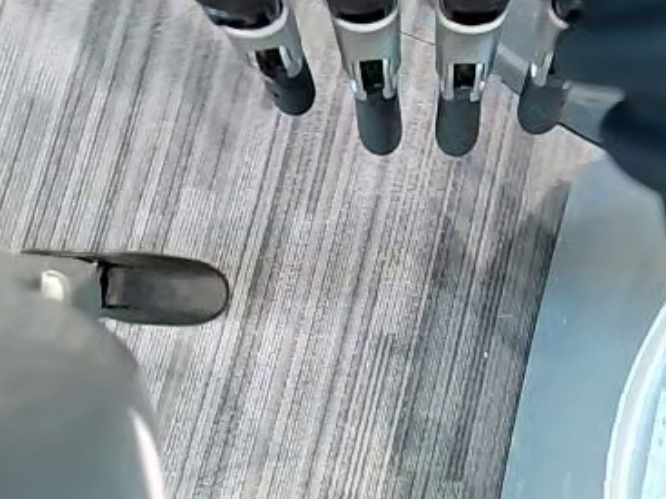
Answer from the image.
farther item, pixel (440, 166) vs pixel (641, 111) = pixel (440, 166)
distance from camera to pixel (316, 443) = 555 mm
estimated 3D distance, pixel (189, 489) to pixel (113, 115) = 349 mm
